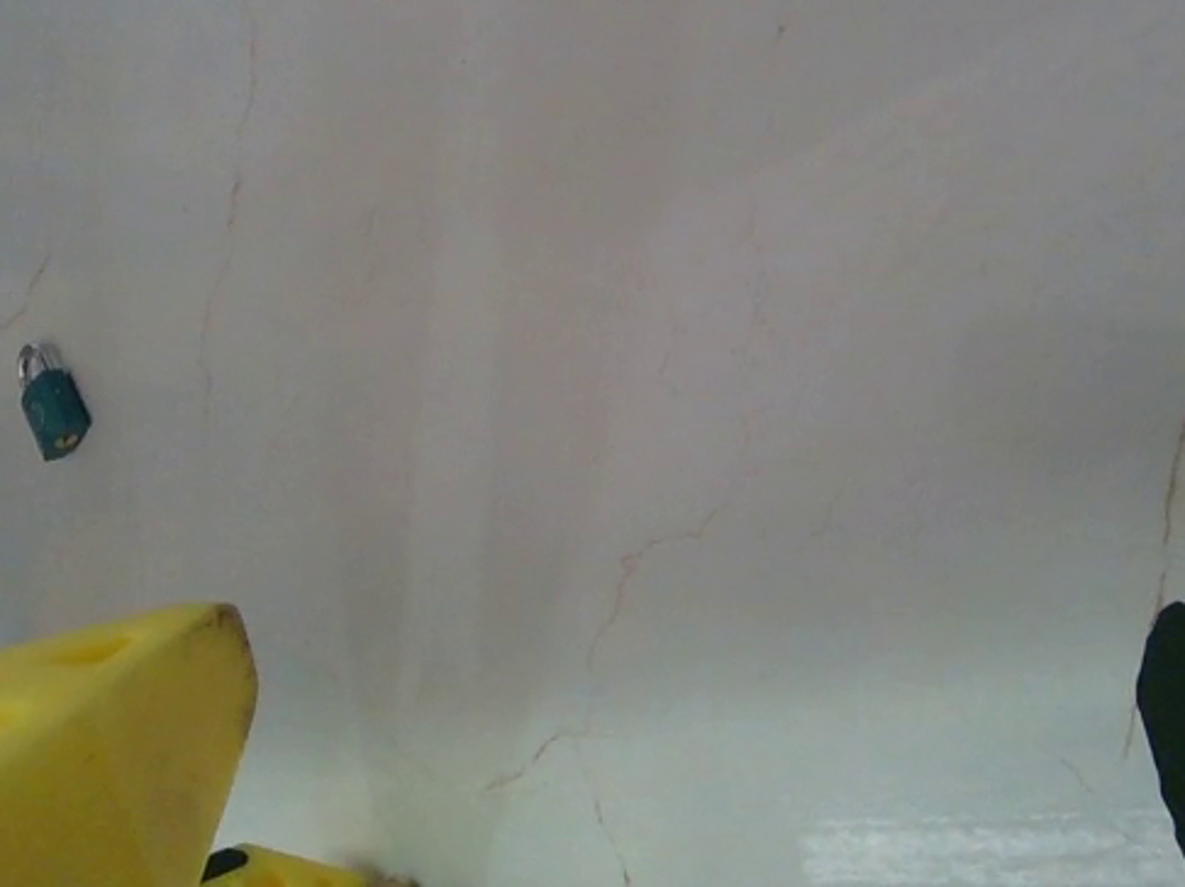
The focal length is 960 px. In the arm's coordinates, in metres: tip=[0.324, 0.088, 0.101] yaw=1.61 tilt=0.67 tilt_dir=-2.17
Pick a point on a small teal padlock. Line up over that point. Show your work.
Small teal padlock: pixel (49, 403)
Spot straight below the gripper: (972, 468)
Error right in the picture ≈ -0.324 m
Error up in the picture ≈ -0.019 m, after correcting for the viewing angle (in raw pixels, the point is above the landing spot)
Picture right, in the arm's axes = (cos(yaw), sin(yaw)) = (cos(1.61), sin(1.61)) = (-0.039, 0.999)
Picture up, in the arm's axes = (-sin(yaw), cos(yaw)) = (-0.999, -0.039)
Move = error right × picture right + error up × picture up = -0.324 × (-0.039, 0.999) + (-0.019) × (-0.999, -0.039) = (0.032, -0.323) m
Target = tip + move = (0.324, 0.088) + (0.032, -0.323) = (0.356, -0.235) m
Distance to move = √(0.032² + (-0.323)²) = 0.325 m
Lined up already (within 0.02 m)? 0.325 ≥ 0.02, so no
